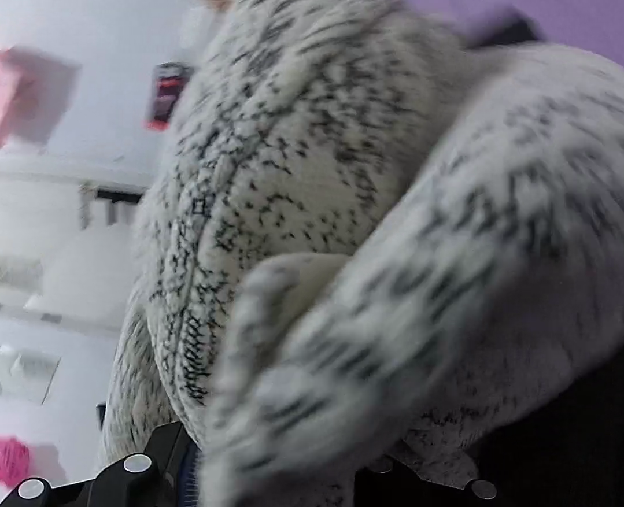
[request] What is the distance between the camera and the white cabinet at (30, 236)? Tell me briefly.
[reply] Approximately 150 cm.
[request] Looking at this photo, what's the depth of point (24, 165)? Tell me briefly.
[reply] The camera is 133 cm from point (24, 165).
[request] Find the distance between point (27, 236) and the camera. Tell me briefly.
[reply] Roughly 149 cm from the viewpoint.
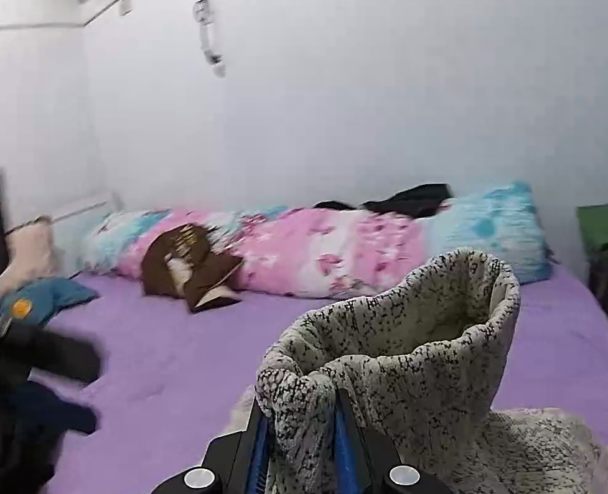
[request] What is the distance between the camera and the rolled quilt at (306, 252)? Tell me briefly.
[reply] Approximately 109 cm.
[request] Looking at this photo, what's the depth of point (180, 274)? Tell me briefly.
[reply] The camera is 114 cm from point (180, 274).
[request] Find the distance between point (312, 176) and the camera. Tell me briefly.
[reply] Roughly 144 cm from the viewpoint.
